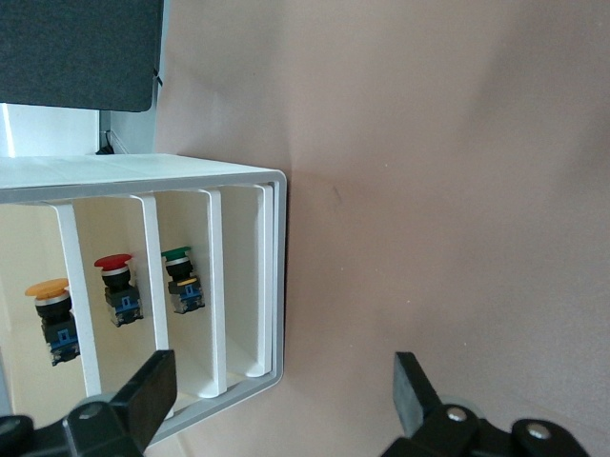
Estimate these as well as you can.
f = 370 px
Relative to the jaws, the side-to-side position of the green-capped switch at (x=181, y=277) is 142mm to the left.
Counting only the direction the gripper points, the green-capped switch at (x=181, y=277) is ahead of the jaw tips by 278mm.
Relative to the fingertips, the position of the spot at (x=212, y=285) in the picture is higher.
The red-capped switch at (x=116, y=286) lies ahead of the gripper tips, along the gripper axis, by 250mm.
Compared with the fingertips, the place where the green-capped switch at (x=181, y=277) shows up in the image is higher.
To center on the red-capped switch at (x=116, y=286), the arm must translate left.
